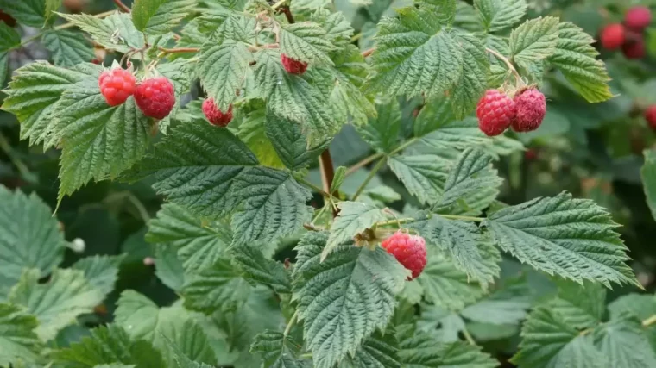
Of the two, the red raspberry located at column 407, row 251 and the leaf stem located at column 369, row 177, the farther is the leaf stem.
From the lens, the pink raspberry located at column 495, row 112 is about 47 cm away.
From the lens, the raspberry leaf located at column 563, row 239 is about 47 cm away.
